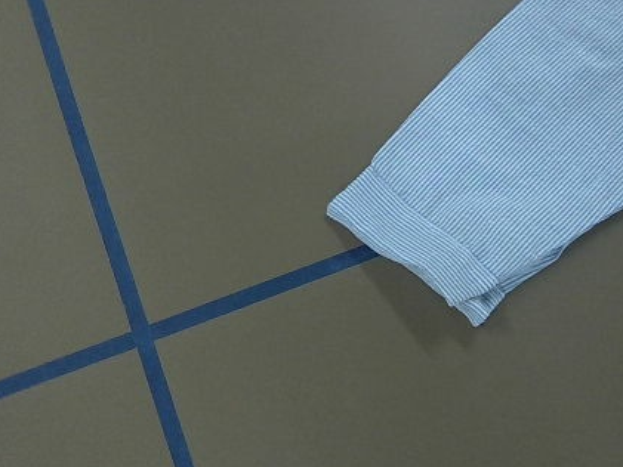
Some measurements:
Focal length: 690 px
Need depth of the spot at x=311, y=197 from the camera. Roughly is fine. Answer: That's 0.42 meters.
How far is the spot at x=22, y=340 from where the picture was taken? Roughly is fine. Answer: 0.41 meters, roughly.
What distance separates the spot at x=136, y=291 from the camera? Roughly is fine. Answer: 0.41 meters from the camera.
What distance is the spot at x=305, y=241 from the camera at? Roughly is fine. Answer: Roughly 0.42 meters.
Let me know the depth of the spot at x=361, y=262. Roughly is fine. Answer: About 0.41 meters from the camera.
